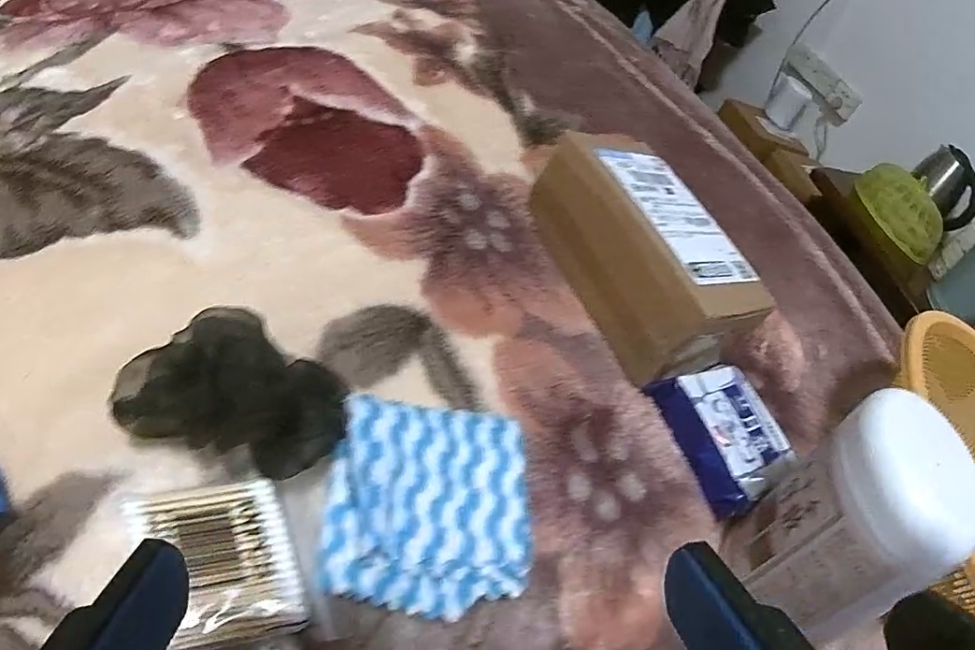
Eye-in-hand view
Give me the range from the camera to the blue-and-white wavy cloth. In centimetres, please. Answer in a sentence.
Along the camera's viewing axis, the blue-and-white wavy cloth is 25.3 cm out.
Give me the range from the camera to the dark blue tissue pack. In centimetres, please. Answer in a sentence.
Along the camera's viewing axis, the dark blue tissue pack is 32.8 cm out.
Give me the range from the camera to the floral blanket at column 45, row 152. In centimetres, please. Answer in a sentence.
Along the camera's viewing axis, the floral blanket is 34.6 cm out.
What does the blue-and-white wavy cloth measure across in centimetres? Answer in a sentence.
The physical width of the blue-and-white wavy cloth comes out to 9.6 cm.
